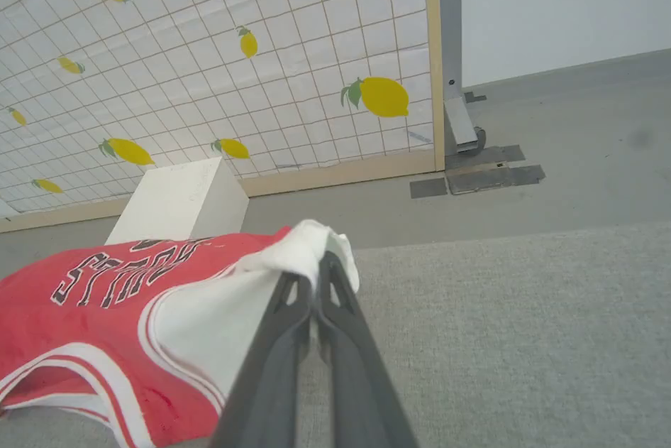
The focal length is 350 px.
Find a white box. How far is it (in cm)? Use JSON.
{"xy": [189, 201], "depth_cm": 72.2}
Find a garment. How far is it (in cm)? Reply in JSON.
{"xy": [106, 336], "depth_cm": 21.8}
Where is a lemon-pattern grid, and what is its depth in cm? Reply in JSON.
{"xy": [69, 80], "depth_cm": 67.9}
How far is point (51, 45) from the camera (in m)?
0.625
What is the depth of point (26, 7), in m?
0.574
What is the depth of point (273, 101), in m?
0.665
